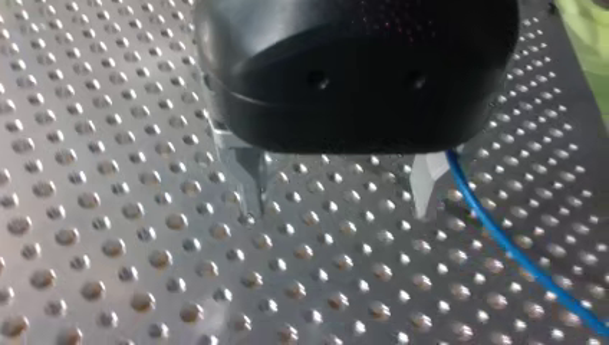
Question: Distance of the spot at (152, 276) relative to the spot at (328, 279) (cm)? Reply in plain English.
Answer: That's roughly 7.7 cm.

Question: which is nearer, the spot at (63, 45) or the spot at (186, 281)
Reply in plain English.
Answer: That would be the spot at (186, 281).

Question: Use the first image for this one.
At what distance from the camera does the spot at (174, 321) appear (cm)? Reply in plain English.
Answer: Approximately 17.6 cm.

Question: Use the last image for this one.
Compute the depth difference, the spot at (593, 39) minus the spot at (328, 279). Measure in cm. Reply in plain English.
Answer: About 19.1 cm further away.

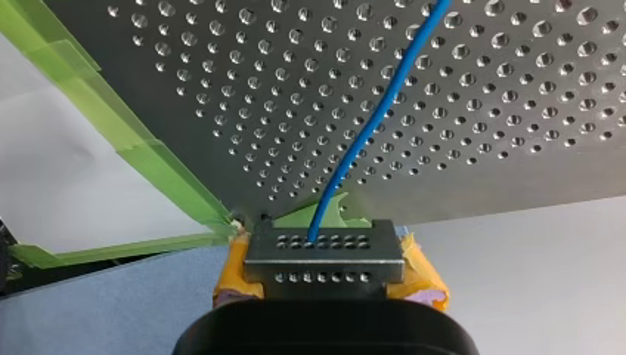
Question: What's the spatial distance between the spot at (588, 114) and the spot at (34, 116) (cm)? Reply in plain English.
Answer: Roughly 37.9 cm in a straight line.

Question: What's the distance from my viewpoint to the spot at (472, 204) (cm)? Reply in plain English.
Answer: Depth: 35.2 cm.

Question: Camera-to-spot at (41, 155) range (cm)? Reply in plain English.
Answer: 37.5 cm.

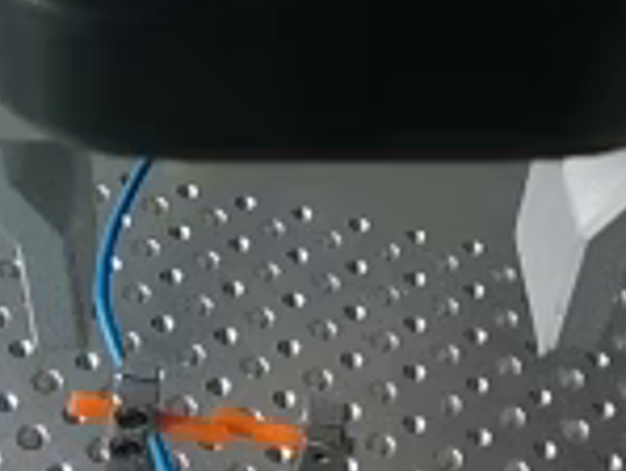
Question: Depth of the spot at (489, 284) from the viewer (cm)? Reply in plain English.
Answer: 42.9 cm.

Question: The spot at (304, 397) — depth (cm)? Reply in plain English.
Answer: Looks like 38.1 cm.

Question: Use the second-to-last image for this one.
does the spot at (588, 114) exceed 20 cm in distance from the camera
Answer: Yes

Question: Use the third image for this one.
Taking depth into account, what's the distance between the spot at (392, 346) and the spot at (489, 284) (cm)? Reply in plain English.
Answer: That's roughly 4.5 cm.

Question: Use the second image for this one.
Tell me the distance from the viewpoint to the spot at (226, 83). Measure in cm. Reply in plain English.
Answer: About 28.2 cm from the camera.

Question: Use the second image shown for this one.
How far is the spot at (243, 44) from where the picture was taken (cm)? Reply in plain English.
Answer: Roughly 25.8 cm from the viewpoint.

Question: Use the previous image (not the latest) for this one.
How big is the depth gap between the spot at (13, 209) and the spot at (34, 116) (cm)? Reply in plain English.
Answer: The gap is 12.9 cm.

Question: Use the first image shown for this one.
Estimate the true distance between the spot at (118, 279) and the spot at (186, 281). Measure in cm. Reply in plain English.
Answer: About 2.7 cm.

